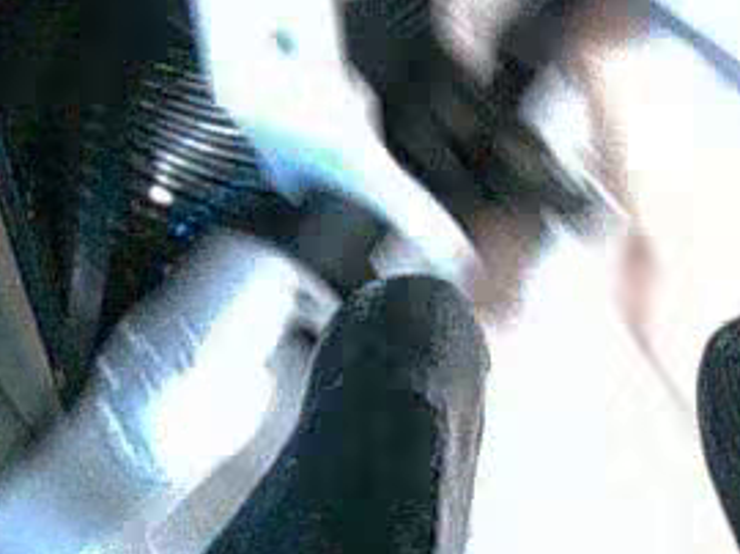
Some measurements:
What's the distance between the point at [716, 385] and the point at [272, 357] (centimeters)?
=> About 17 centimeters.
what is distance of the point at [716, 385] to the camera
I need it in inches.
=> 4 inches, roughly.
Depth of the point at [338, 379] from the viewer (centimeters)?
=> About 8 centimeters from the camera.
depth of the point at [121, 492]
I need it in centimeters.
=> The depth is 26 centimeters.
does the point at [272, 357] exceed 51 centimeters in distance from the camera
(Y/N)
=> N
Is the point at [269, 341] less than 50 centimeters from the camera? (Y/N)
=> Y
